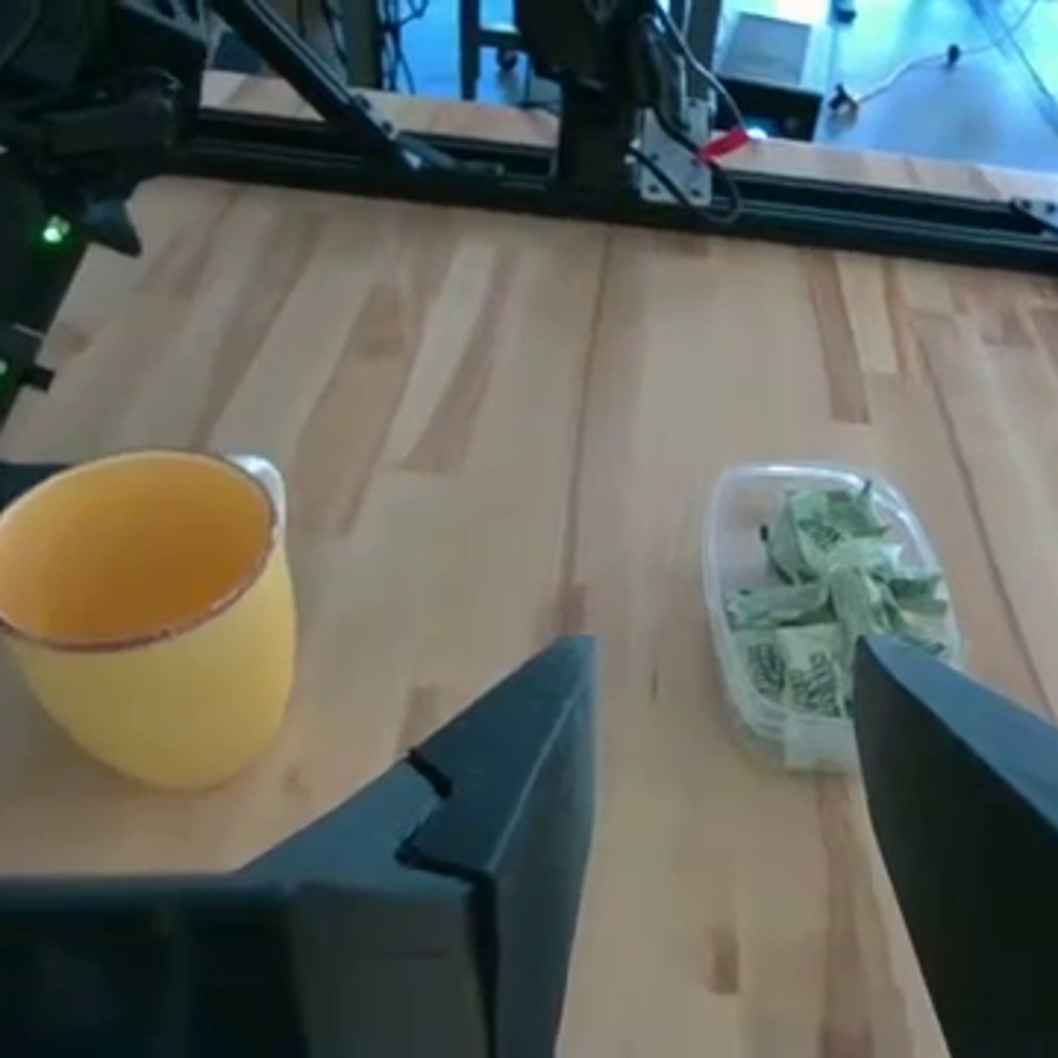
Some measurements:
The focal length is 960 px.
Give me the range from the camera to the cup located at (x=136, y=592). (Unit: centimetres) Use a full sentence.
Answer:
Seen from the camera, the cup located at (x=136, y=592) lies at a depth of 34.4 centimetres.
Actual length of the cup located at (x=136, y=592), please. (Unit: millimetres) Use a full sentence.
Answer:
From one end to the other, the cup located at (x=136, y=592) is roughly 114 millimetres.
